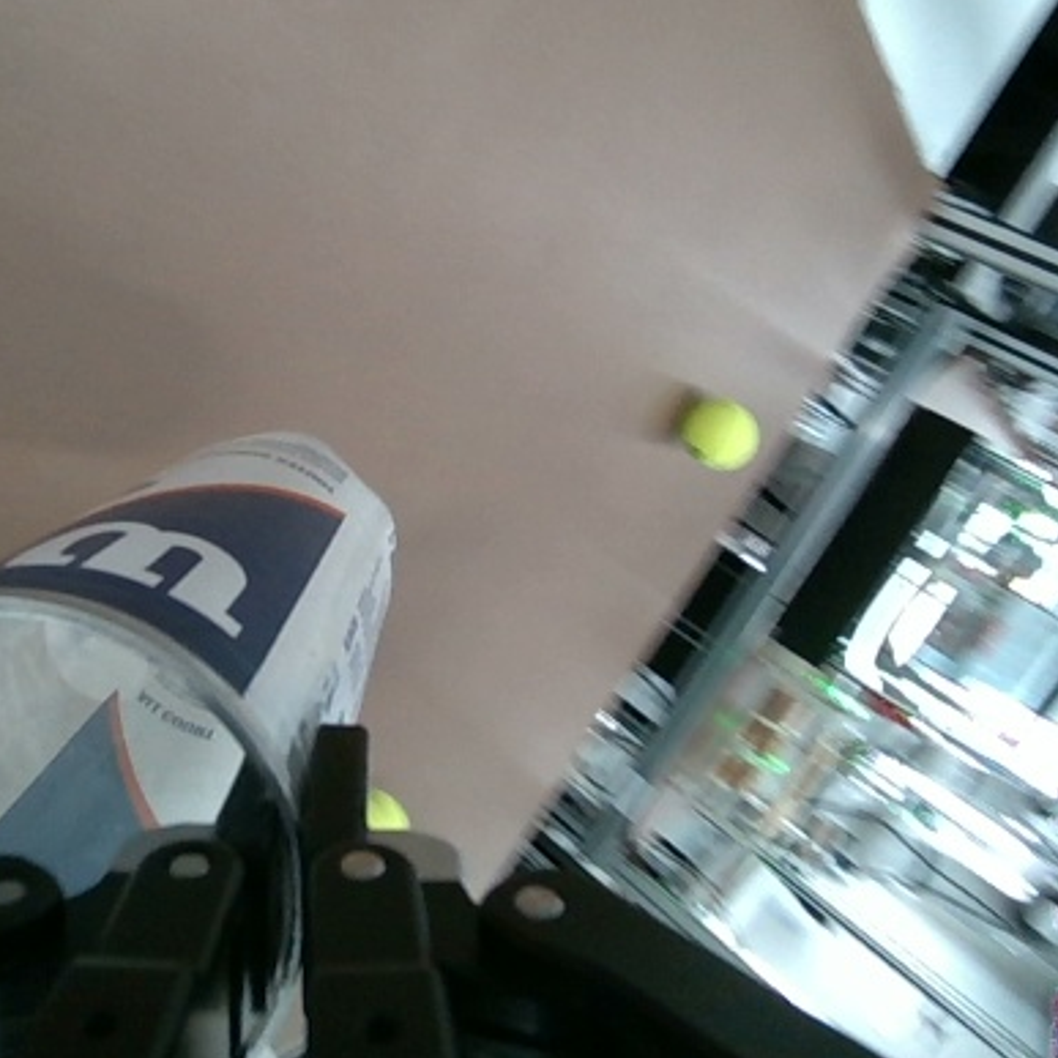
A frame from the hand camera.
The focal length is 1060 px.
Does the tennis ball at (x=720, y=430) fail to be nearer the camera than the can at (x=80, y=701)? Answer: yes
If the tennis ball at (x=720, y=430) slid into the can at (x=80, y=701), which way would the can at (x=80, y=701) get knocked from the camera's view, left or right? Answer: left
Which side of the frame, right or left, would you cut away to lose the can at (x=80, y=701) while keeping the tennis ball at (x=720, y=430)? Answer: left
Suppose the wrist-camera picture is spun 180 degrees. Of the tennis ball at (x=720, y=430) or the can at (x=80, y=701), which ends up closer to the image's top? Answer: the can
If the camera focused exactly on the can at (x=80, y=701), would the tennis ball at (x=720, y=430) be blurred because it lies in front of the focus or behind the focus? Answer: behind the focus
